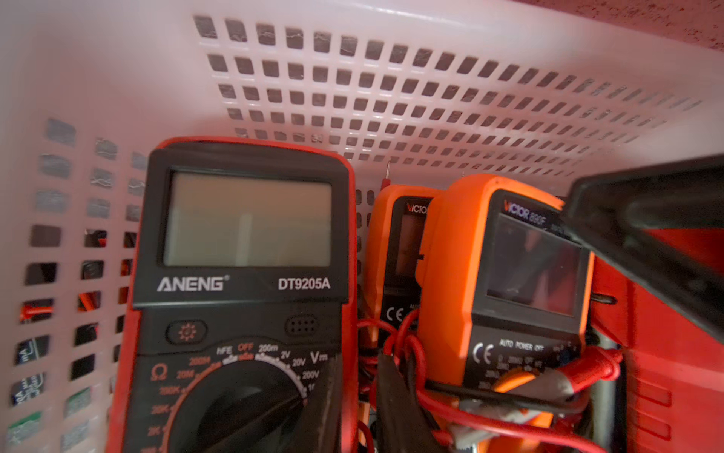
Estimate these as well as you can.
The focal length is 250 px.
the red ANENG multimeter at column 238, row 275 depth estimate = 9.6 centimetres.
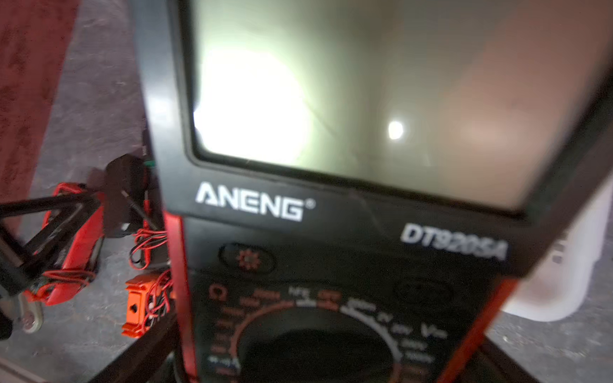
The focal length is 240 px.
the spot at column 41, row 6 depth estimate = 47.4 centimetres.
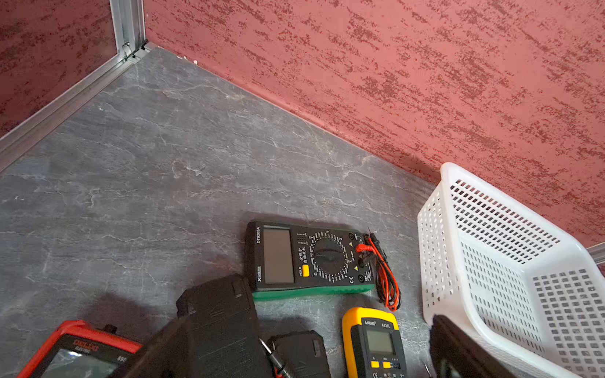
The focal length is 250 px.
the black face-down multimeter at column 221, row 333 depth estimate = 21.4 centimetres.
